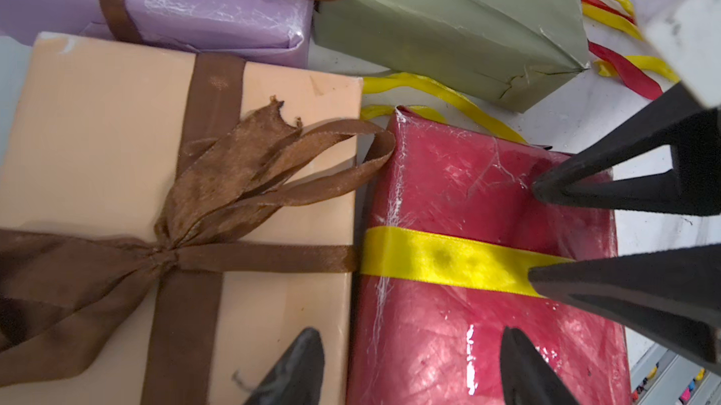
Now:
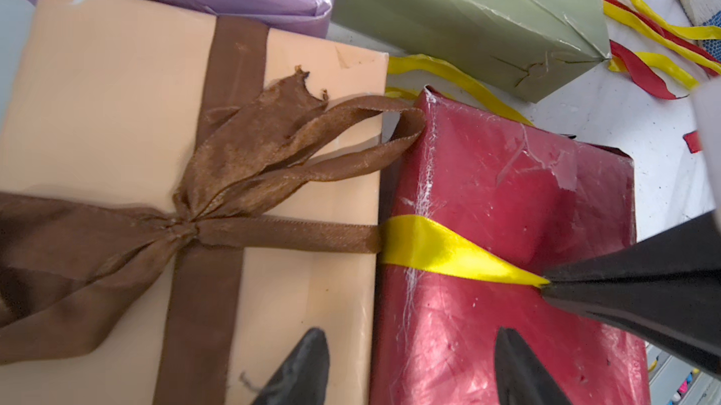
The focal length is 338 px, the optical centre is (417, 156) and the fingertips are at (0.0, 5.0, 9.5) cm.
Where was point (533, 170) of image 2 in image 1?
[504, 182]
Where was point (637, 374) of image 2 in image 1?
[617, 383]
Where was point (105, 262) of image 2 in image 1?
[92, 290]
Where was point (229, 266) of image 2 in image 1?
[209, 289]
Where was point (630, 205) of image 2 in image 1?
[608, 212]
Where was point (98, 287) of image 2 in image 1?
[86, 313]
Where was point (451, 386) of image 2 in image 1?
[423, 398]
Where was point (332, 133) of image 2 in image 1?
[306, 158]
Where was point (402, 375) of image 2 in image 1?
[372, 388]
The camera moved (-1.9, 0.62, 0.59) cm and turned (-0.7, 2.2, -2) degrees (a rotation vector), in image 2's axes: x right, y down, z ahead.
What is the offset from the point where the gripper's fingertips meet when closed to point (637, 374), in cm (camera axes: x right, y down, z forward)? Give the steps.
Same point in image 1: (617, 383)
Lens distortion: small
Without the rotation = (617, 383) rotated by (0.7, -2.2, 2) degrees = (591, 379)
Disparity in x = 591 - 637 = -46 px
Pixels from centre = 591 - 417 = 174 px
Depth = (focal length * move right - pixels from centre * move ahead) / disparity = (338 * (-1.9) - 174 * 0.59) / (-46) = (-642.2 - 102.66) / (-46) = -744.86 / (-46) = 16.2 cm
Right of the camera: about 10.6 cm
Down from the camera: about 9.8 cm
From the fingertips = (right, down, depth) - fingertips = (10.6, 9.8, 16.2) - (0.0, 5.0, 9.5) = (10.6, 4.8, 6.7) cm
Between the fingers? no
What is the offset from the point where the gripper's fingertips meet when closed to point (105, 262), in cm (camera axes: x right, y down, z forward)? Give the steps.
Same point in image 1: (92, 290)
Lens distortion: small
Without the rotation = (92, 290) rotated by (0.7, -2.2, 2) degrees = (63, 278)
Disparity in x = 63 - 105 = -42 px
Pixels from centre = 63 - 417 = -354 px
Depth = (focal length * move right - pixels from centre * move ahead) / disparity = (338 * (-1.9) - (-354) * 0.59) / (-42) = (-642.2 - (-208.86)) / (-42) = -433.34 / (-42) = 10.3 cm
Right of the camera: about -9.5 cm
Down from the camera: about 3.0 cm
From the fingertips = (right, down, depth) - fingertips = (-9.5, 3.0, 10.3) - (0.0, 5.0, 9.5) = (-9.5, -2.0, 0.8) cm
Between the fingers? no
